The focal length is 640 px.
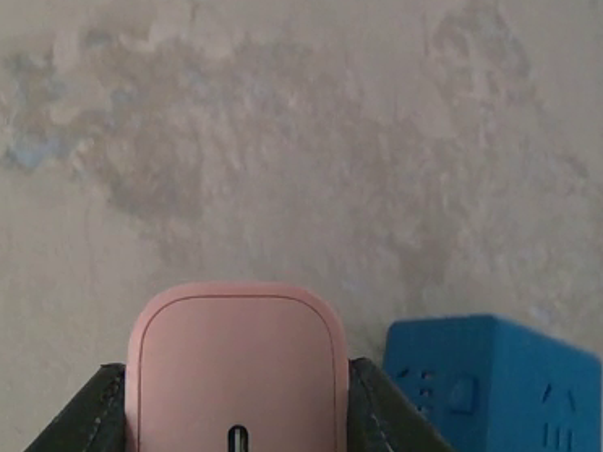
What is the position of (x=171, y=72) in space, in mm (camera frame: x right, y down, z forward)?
(-53, -62, 249)

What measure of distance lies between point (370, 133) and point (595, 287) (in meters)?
0.165

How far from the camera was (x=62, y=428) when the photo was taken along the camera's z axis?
0.074m

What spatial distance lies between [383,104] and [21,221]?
0.581 ft

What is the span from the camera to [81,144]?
22.3 centimetres

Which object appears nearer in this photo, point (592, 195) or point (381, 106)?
point (381, 106)

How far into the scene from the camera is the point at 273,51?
10.95 inches

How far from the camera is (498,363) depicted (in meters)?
0.232

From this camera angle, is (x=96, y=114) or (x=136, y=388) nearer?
(x=136, y=388)

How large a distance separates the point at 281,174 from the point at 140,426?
0.653 ft

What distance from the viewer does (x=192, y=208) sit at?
0.243 meters

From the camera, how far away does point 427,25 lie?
33.6cm

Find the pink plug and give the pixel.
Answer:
(237, 418)

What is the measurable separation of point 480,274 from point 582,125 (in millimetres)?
136

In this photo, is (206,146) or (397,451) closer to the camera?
(397,451)

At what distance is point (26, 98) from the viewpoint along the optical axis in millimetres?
215

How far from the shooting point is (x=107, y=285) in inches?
8.67

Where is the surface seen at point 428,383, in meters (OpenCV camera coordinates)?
(0.048, 0.059, 0.252)
